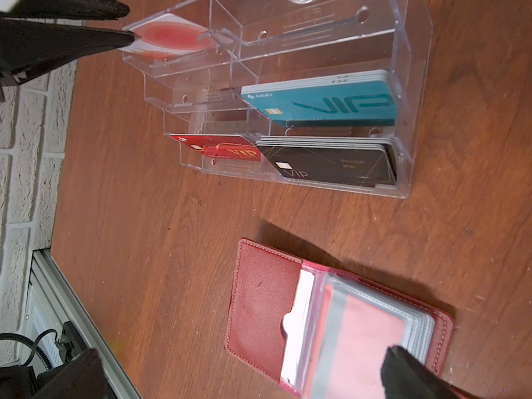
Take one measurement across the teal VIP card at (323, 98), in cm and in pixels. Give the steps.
Real size: about 8.7 cm
Opposite edges: (243, 98), (394, 98)
Apparent size = 394 - 243 = 151 px
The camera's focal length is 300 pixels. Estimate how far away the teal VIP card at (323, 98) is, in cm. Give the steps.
Depth = focal length * real size / apparent size = 300 * 8.7 / 151 = 17.3 cm
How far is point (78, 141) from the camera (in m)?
0.522
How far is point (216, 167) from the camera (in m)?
0.304
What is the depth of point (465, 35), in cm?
17.7
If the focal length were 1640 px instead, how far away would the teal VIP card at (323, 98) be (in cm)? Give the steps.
Depth = focal length * real size / apparent size = 1640 * 8.7 / 151 = 94.5 cm
